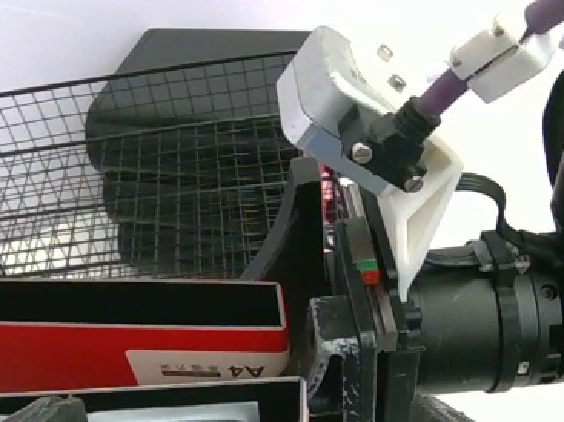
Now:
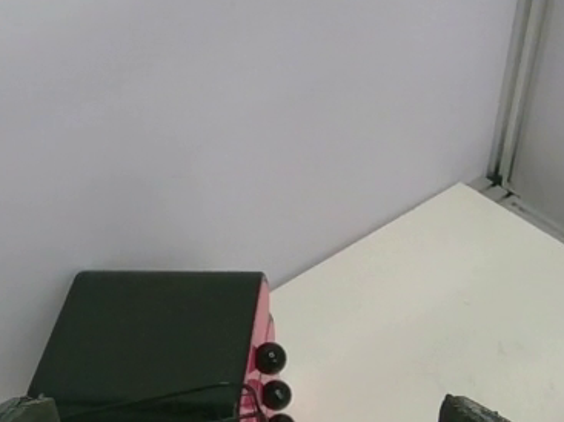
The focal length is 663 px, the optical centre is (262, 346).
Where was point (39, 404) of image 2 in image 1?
on the gripper
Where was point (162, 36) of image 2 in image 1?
out of view
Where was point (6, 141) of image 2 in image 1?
out of view
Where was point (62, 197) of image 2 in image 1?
out of view
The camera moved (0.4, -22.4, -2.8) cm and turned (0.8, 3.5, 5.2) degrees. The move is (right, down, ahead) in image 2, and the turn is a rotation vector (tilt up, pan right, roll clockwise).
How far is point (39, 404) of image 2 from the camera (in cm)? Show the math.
Match in image 1: it moves with the camera, so can't triangulate
Depth by eye ≈ 14.1 cm
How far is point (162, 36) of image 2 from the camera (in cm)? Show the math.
Match in image 1: out of view, so can't triangulate
Depth by eye ≈ 57.1 cm
